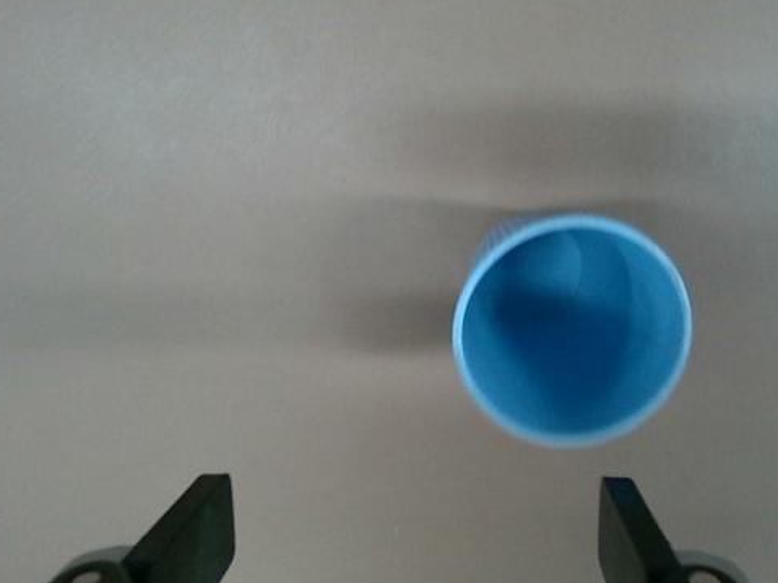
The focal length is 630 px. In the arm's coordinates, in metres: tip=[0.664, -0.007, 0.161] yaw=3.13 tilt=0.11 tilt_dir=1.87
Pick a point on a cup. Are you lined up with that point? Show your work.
Cup: at (574, 309)
Going straight down, the gripper lands at: (423, 338)
Offset right in the image ~ 0.076 m
Offset up in the image ~ 0.015 m
Image right, in the arm's axes = (cos(yaw), sin(yaw)) = (cos(3.13), sin(3.13)) = (-1.000, 0.012)
Image up, in the arm's axes = (-sin(yaw), cos(yaw)) = (-0.012, -1.000)
Move = offset right * image right + offset up * image up = 0.076 * (-1.000, 0.012) + 0.015 * (-0.012, -1.000) = (-0.076, -0.014) m
New position = tip + move = (0.664, -0.007) + (-0.076, -0.014) = (0.588, -0.021) m
Distance to move = sqrt((-0.076)**2 + (-0.014)**2) = 0.077 m
Lined up (within 0.02 m)? 0.077 >= 0.02, so no
